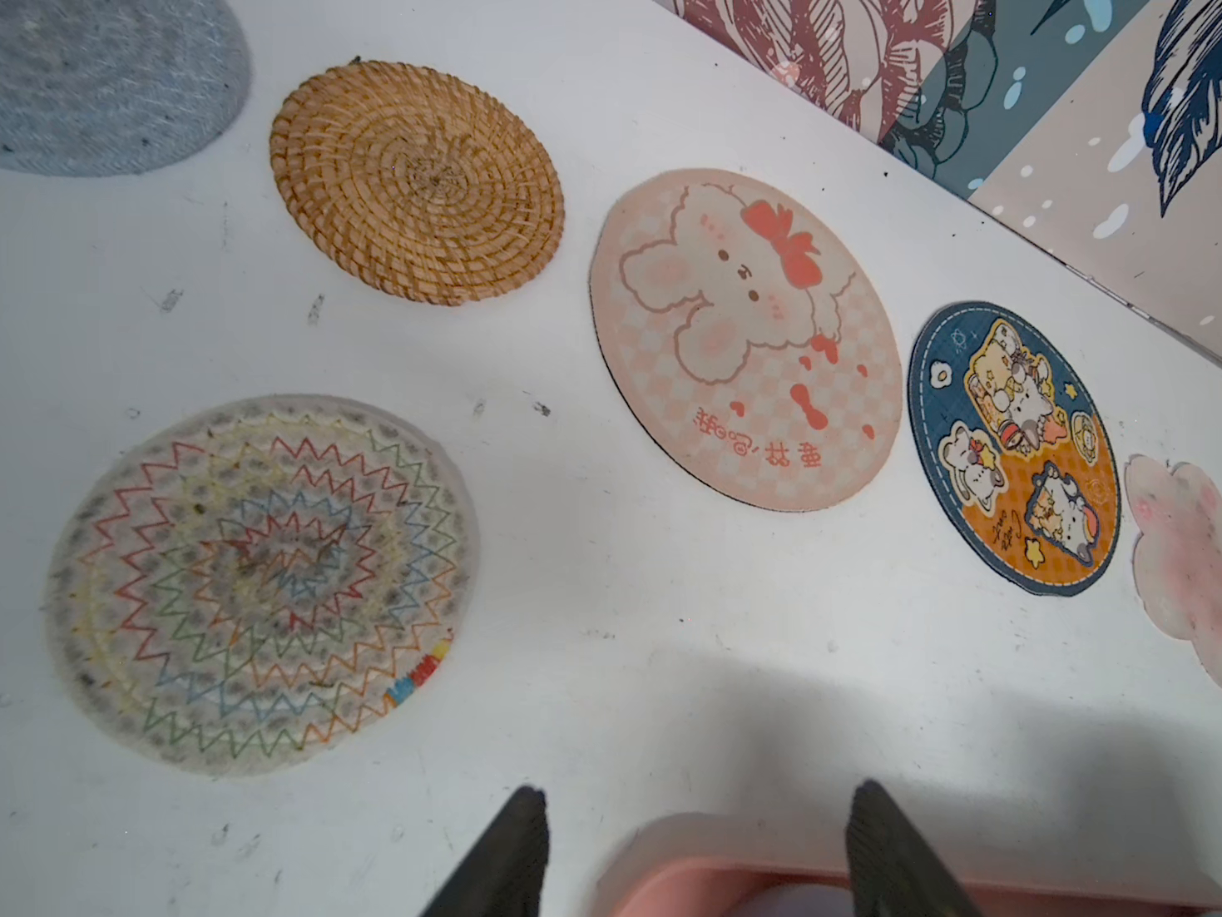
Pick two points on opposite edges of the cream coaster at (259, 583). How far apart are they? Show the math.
Actual size ≈ 10.2 cm
Edges: (178, 426), (346, 735)
Size in pixels = sqrt((346 - 178)^2 + (735 - 426)^2) = 352 px
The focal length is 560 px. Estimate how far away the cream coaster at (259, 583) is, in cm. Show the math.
Depth = focal length * actual size / size in pixels = 560 * 10.2 / 352 = 16.2 cm
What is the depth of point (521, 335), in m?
0.231
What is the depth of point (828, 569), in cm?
26.1
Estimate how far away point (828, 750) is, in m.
0.235
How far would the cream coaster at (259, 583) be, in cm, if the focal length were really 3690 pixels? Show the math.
Depth = focal length * actual size / size in pixels = 3690 * 10.2 / 352 = 106.9 cm
